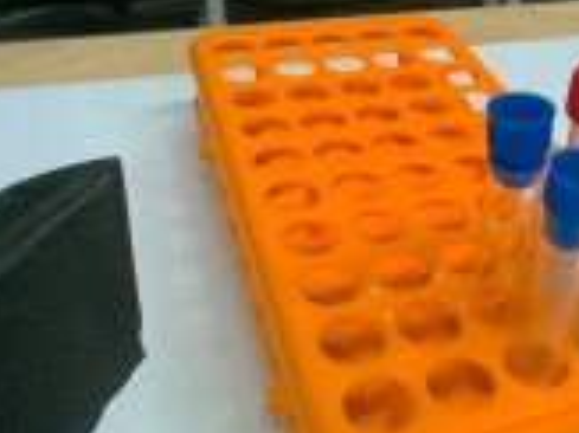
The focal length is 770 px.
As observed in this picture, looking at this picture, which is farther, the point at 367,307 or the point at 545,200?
the point at 367,307

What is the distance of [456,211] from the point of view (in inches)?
10.25

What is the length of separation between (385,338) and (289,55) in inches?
6.86

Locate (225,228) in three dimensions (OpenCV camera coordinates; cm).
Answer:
(-2.5, 0.5, 32.9)

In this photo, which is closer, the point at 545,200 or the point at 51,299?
the point at 51,299

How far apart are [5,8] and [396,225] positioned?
1.88m

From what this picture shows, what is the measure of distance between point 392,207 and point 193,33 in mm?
295

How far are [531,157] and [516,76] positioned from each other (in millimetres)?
274

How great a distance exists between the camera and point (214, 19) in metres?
1.77

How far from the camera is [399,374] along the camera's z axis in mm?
203

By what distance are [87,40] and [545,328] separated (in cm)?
38.7

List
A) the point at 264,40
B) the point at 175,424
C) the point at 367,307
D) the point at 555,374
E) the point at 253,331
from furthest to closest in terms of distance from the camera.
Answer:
the point at 264,40 > the point at 253,331 > the point at 175,424 > the point at 367,307 > the point at 555,374

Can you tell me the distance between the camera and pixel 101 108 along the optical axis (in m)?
0.40

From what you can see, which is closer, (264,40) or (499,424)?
(499,424)

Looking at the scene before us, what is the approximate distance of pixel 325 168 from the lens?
0.910 feet

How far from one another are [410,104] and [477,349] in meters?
0.13

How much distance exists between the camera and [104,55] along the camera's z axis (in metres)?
0.49

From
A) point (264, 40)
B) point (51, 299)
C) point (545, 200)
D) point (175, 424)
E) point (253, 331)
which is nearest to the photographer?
point (51, 299)

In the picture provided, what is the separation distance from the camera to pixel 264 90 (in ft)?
1.05

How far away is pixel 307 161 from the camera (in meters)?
0.28

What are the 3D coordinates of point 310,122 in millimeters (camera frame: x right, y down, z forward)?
(9, -37, 308)

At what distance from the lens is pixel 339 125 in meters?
0.31

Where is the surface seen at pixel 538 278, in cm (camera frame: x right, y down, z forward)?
(6.2, 1.6, 18.6)
